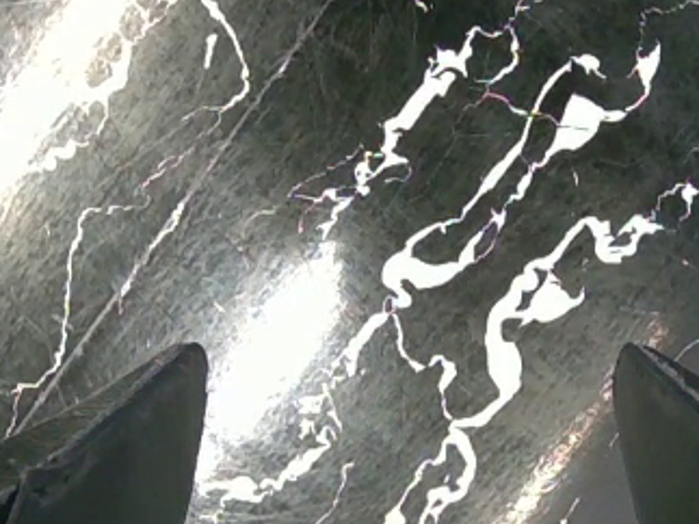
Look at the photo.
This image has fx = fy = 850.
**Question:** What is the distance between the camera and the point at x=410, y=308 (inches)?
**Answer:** 11.6 in

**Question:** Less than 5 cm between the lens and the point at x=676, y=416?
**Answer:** no

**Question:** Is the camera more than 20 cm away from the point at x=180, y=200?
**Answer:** yes

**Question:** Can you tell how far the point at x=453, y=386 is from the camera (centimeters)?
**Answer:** 30.0 cm

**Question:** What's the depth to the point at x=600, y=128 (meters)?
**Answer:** 0.279 m

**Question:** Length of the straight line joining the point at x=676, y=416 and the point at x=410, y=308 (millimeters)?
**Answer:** 184 mm

